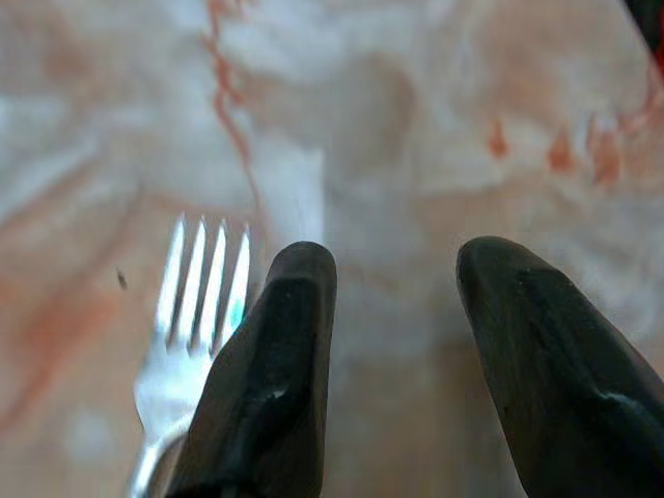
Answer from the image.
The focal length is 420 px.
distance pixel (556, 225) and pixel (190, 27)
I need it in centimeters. Roughly 17 centimeters.
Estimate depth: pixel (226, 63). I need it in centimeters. About 17 centimeters.
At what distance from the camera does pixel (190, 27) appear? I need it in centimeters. It's 18 centimeters away.
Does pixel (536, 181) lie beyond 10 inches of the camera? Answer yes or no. no
